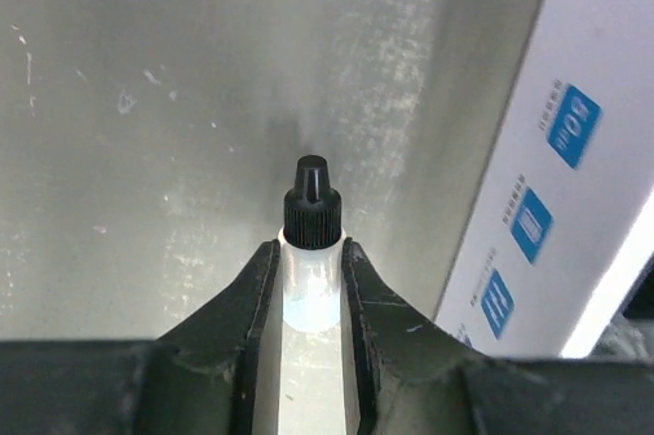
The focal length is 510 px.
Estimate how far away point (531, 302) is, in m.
0.128
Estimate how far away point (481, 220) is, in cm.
15.9
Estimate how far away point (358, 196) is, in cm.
15.9
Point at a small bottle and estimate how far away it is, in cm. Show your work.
Location: (312, 235)
Edge pixels: (281, 243), (341, 243)
Size in pixels = 341 - 281 = 60 px
Physical size ≈ 1.7 cm
Distance = focal length * physical size / size in pixels = 510 * 1.7 / 60 = 14.4 cm
